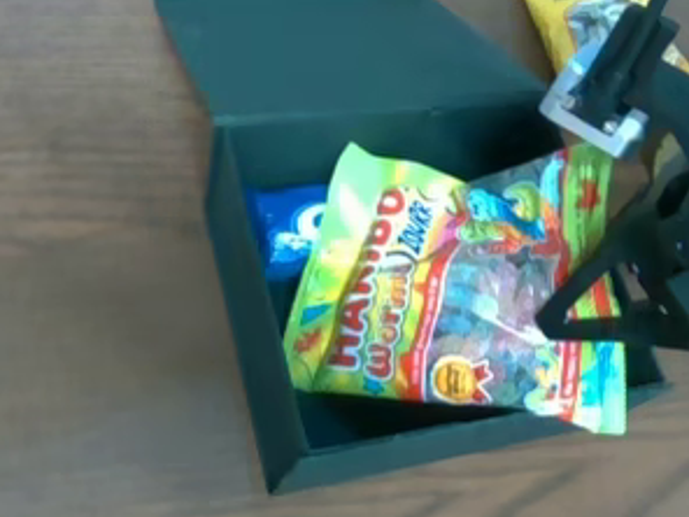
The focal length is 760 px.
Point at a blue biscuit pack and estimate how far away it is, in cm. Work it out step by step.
Pixel: (287, 208)
Edge pixels: (288, 190), (297, 278)
Apparent size = √((297 - 288)² + (278 - 190)²) = 88 px
Real size ≈ 5.0 cm
Depth = focal length × real size / apparent size = 760 × 5.0 / 88 = 43.2 cm
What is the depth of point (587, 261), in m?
0.323
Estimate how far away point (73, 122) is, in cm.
46.5
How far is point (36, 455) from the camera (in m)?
0.390
